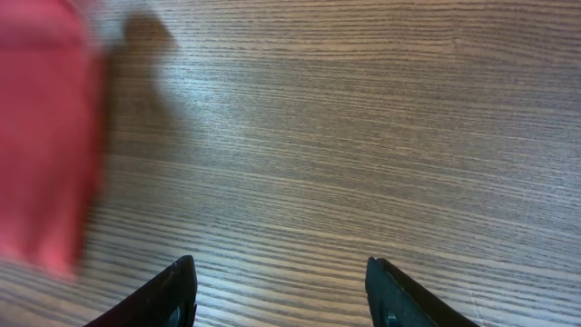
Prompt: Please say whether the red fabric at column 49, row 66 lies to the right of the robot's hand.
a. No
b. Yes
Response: a.

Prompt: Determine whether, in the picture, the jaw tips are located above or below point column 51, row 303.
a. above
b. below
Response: a.

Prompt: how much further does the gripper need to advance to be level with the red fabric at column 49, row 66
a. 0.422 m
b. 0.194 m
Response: b.

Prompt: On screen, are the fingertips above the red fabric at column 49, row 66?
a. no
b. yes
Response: a.

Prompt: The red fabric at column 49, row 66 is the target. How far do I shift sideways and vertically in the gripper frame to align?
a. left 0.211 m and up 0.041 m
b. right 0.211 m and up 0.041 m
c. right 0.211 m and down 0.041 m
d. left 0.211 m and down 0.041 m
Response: a.

